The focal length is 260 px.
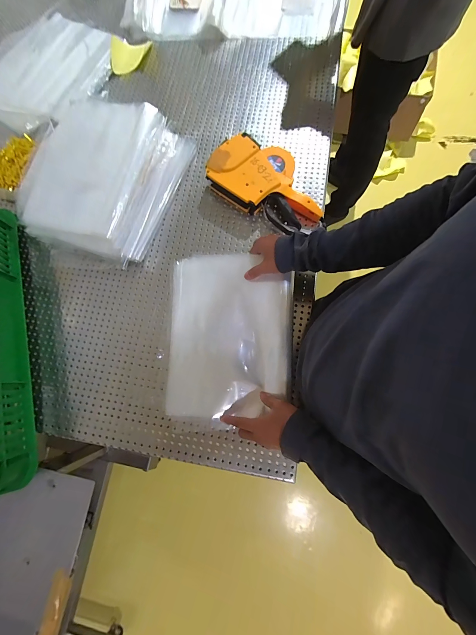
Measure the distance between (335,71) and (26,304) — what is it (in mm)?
903

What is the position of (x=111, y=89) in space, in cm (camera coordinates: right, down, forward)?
(-32.9, -59.2, 67.6)

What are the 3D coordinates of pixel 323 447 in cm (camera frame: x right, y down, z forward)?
(12.1, 18.4, 36.9)

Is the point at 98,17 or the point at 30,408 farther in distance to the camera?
the point at 98,17

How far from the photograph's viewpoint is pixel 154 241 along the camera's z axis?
579 mm

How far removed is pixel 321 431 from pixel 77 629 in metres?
1.527

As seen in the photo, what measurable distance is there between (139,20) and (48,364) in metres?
0.918

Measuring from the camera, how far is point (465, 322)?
17.9 cm

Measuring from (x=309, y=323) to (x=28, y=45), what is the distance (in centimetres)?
103.7

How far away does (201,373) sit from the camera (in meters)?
0.503

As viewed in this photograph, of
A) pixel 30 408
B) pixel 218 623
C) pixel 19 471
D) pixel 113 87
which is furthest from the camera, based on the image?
pixel 218 623

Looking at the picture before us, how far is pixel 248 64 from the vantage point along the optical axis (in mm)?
671

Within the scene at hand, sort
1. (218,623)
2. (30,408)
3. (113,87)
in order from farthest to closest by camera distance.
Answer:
(218,623) > (113,87) > (30,408)

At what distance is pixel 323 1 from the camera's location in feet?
2.251

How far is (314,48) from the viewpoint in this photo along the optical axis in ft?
2.255

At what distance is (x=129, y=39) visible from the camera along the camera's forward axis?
71.4 cm

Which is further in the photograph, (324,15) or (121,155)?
(324,15)

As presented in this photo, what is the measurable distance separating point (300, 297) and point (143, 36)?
2.741 feet

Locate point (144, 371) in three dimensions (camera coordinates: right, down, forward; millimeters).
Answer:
(-189, 109, 524)

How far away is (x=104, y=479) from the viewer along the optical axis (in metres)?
1.217

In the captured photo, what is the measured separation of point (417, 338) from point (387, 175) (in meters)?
1.641

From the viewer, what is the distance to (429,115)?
1.572m

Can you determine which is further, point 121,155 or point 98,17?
point 98,17
